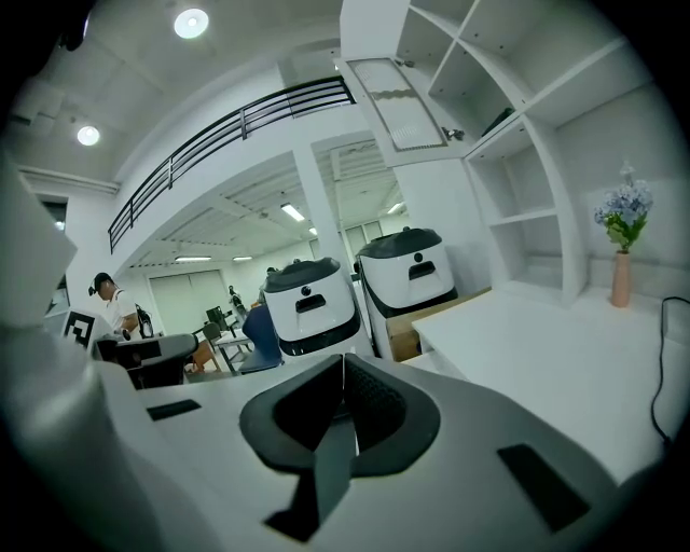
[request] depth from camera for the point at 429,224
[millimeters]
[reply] The depth is 1215 millimeters.
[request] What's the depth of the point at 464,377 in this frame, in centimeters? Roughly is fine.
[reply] I'd say 23 centimeters.
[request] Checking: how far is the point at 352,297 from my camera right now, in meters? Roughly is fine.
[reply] Roughly 1.01 meters.
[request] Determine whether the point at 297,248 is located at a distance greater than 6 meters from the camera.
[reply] no
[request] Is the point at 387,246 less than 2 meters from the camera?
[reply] yes
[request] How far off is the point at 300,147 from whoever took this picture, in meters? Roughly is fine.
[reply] The camera is 1.45 meters from the point at 300,147.
